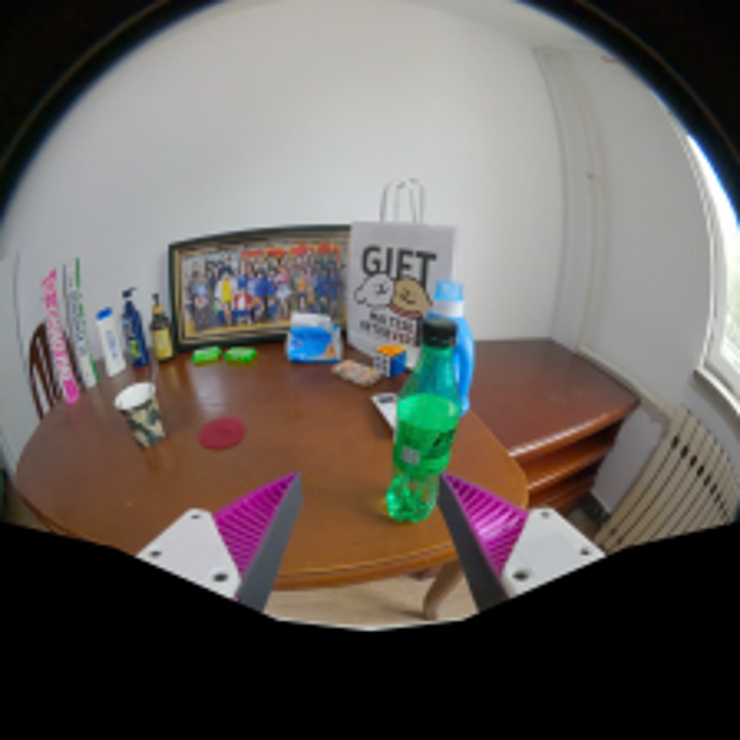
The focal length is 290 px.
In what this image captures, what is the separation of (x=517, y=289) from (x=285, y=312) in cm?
93.0

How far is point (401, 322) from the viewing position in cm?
68.5

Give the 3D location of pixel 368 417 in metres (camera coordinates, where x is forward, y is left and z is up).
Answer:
(0.530, 0.004, -0.090)

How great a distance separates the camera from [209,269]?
0.751 metres

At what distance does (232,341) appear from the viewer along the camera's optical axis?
0.819m

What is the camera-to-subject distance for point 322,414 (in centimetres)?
53.7

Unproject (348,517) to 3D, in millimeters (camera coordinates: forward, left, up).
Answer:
(332, 28, -187)

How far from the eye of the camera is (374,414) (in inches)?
21.29

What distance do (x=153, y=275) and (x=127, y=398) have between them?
575 millimetres

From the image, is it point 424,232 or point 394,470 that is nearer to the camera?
point 394,470

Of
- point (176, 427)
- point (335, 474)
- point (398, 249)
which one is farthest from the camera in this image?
point (398, 249)

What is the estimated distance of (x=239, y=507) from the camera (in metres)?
0.107

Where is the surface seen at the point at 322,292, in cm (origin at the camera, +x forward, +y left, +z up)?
(86.0, 14.9, 23.5)

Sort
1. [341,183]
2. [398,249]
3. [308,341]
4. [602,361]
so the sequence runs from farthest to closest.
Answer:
[602,361], [341,183], [308,341], [398,249]

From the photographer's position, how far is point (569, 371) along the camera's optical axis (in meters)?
0.901

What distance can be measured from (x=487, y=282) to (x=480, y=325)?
17.9 centimetres

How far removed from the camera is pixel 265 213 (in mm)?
767

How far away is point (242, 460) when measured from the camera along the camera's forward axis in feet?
1.341

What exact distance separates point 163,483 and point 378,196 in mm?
957

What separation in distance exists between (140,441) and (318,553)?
386 mm

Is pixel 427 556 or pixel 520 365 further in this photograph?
pixel 520 365

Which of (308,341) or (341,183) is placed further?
(341,183)

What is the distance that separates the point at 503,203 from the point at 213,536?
124.8 centimetres
